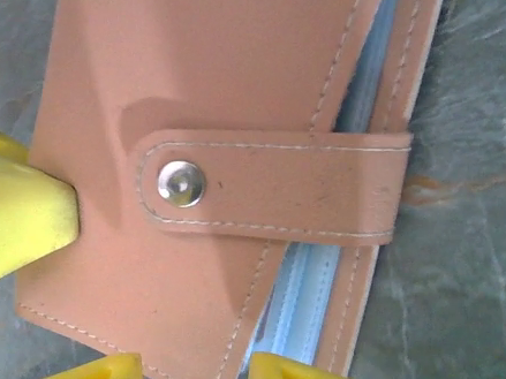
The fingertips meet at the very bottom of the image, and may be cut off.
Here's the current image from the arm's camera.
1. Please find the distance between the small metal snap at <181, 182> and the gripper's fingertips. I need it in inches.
1.6 in
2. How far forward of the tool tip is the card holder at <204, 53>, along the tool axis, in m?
0.026 m
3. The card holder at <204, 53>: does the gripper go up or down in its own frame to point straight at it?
up
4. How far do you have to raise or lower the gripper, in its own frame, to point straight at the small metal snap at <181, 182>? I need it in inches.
up: 1.4 in
